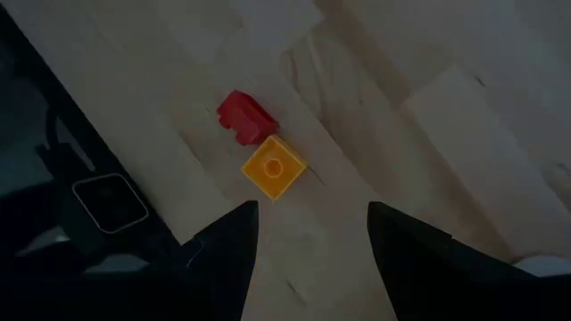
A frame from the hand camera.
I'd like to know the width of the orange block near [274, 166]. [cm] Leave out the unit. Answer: 3.1
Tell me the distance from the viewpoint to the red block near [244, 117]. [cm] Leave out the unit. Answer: 18.3
